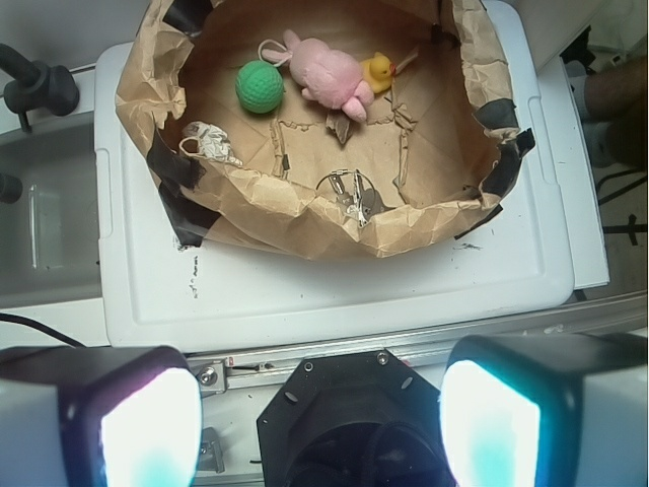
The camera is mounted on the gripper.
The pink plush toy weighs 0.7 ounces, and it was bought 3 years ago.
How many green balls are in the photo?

There is one green ball.

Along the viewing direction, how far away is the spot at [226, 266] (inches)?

~11.5 inches.

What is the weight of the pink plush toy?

The pink plush toy weighs 0.7 ounces.

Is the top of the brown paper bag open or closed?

Open

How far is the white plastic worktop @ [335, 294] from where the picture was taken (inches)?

~11.3 inches.

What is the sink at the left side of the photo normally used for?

Washing things

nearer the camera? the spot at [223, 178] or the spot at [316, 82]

The spot at [223, 178].

